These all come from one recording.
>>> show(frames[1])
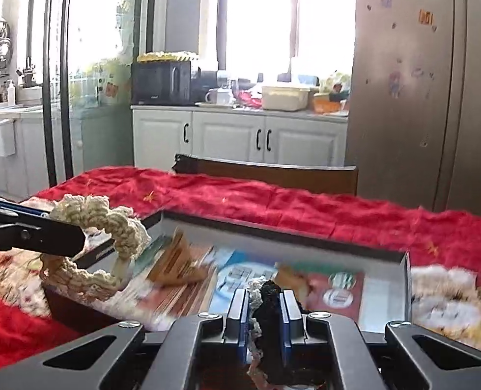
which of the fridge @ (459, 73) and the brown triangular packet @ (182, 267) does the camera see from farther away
the fridge
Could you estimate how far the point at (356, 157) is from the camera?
1.41m
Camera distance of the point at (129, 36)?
2.26m
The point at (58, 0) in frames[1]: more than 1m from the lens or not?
yep
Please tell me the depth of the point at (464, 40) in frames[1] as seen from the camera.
1.11m
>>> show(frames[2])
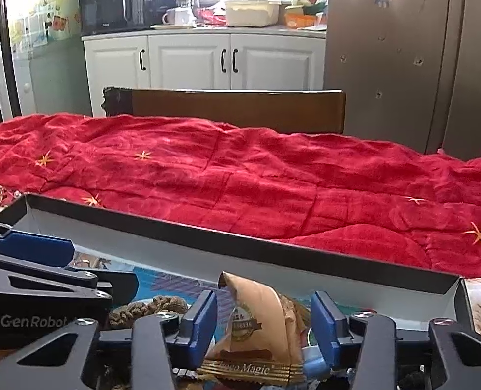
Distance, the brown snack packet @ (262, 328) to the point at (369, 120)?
1.16m
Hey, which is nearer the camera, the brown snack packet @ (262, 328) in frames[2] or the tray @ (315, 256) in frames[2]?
the brown snack packet
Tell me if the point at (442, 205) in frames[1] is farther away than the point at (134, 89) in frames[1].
nope
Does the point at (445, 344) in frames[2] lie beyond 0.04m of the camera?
yep
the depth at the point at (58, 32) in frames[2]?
1.81m
